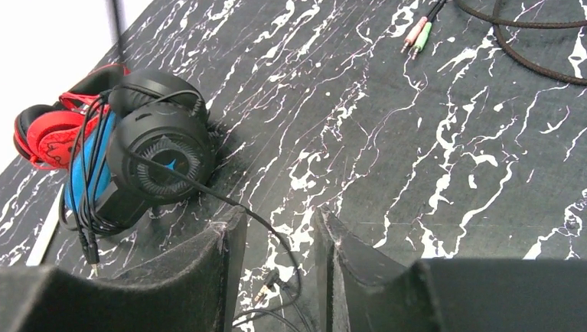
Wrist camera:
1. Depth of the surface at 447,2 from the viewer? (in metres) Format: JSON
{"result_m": 0.34}
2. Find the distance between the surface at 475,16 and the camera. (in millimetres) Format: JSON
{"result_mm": 306}
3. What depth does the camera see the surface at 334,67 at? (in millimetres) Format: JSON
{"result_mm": 362}
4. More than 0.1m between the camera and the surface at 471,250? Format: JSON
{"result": true}
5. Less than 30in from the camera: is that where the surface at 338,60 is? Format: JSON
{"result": true}
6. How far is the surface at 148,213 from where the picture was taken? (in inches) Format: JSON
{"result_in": 15}
